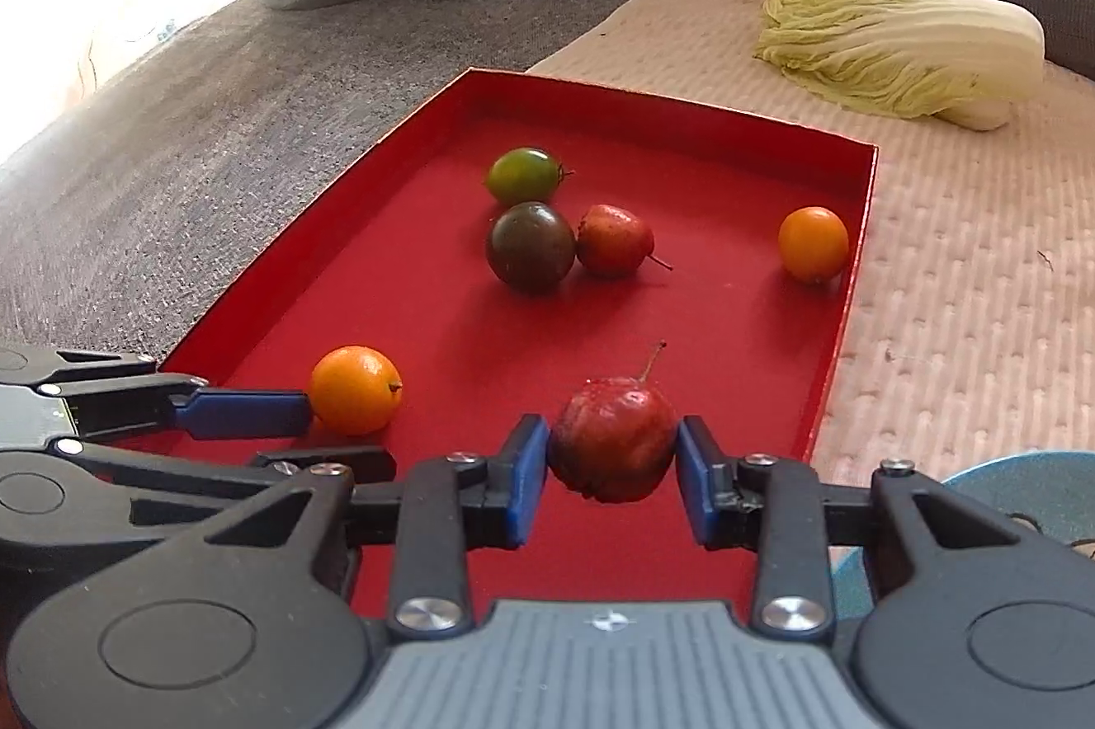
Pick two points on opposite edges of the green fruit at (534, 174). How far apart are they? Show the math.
Physical size ≈ 3.9 cm
Edges: (485, 181), (563, 170)
Size in the image = √((563 − 485)² + (181 − 170)²) = 79 px
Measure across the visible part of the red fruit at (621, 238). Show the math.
Physical size ≈ 3.2 cm
Edges: (577, 245), (653, 234)
Size in the image = √((653 − 577)² + (245 − 234)²) = 77 px
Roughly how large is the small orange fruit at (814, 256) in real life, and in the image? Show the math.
Physical size ≈ 3.2 cm
Edges: (810, 207), (817, 284)
Size in the image = √((817 − 810)² + (284 − 207)²) = 77 px
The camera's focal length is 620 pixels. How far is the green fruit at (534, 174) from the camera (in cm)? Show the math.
Depth = focal length × physical size / size in the image = 620 × 3.9 / 79 = 30.6 cm
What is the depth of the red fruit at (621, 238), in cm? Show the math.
Depth = focal length × physical size / size in the image = 620 × 3.2 / 77 = 25.8 cm
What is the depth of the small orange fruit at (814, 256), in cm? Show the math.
Depth = focal length × physical size / size in the image = 620 × 3.2 / 77 = 25.8 cm
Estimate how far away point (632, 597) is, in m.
0.177
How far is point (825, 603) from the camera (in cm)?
5.7
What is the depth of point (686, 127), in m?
0.317
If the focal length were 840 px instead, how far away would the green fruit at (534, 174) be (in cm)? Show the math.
Depth = focal length × physical size / size in the image = 840 × 3.9 / 79 = 41.5 cm
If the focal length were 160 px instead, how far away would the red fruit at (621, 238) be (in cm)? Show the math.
Depth = focal length × physical size / size in the image = 160 × 3.2 / 77 = 6.6 cm
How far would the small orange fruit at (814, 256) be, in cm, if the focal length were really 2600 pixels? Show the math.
Depth = focal length × physical size / size in the image = 2600 × 3.2 / 77 = 108.1 cm
